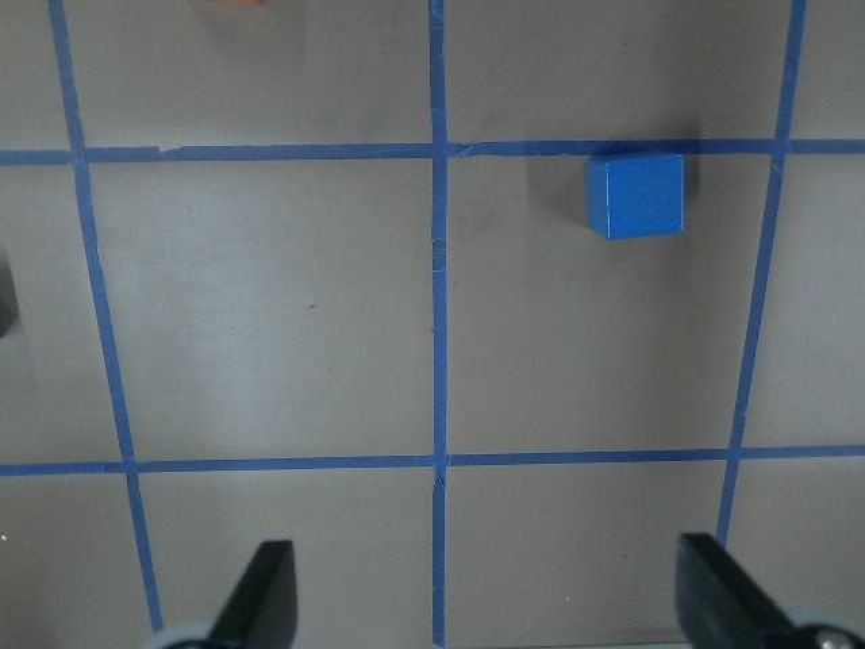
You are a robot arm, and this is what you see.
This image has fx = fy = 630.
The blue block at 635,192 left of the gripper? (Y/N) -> N.
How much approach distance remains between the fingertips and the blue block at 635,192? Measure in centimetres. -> 24.6 centimetres.
